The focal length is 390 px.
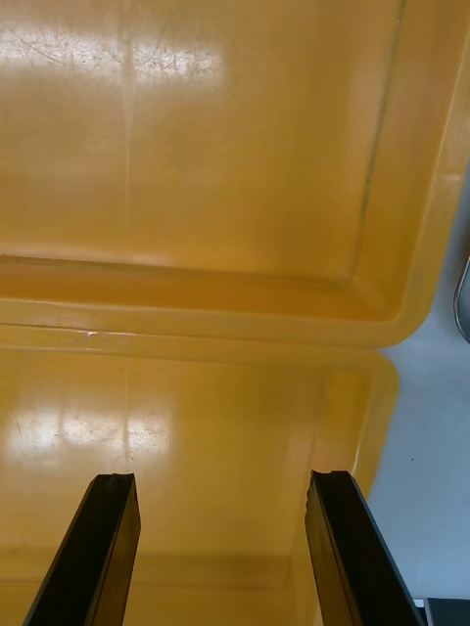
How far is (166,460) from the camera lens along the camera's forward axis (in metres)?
0.310

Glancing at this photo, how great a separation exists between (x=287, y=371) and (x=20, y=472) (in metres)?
0.233

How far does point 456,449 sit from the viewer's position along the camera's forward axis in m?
0.313

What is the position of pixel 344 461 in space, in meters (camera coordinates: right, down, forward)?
(0.077, 0.103, 0.249)

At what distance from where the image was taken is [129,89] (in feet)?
0.729

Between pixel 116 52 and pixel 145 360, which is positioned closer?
pixel 116 52

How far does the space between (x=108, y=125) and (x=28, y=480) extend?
0.282 meters

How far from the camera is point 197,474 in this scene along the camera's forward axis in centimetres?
31.6

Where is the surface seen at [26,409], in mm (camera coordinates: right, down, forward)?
(-151, 81, 291)

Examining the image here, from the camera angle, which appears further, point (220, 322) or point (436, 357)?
point (436, 357)

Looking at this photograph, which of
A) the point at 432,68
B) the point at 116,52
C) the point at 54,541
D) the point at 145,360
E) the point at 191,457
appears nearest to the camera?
the point at 432,68

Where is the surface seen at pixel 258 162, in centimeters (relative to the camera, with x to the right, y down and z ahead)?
(2.0, -8.7, 23.8)

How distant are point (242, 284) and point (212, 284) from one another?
0.019 metres

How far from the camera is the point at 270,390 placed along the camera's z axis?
29.1 centimetres

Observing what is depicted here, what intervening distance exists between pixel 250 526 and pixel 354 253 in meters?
0.253

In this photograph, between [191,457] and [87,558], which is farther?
[191,457]

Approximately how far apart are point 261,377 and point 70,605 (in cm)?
22.5

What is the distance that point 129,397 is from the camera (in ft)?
0.950

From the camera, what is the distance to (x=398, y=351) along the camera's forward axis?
27.8 centimetres

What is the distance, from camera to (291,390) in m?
0.291

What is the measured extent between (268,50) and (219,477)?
307 mm

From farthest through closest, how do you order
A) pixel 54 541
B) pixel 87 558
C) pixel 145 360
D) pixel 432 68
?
pixel 54 541
pixel 145 360
pixel 432 68
pixel 87 558

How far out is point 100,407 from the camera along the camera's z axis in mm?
292
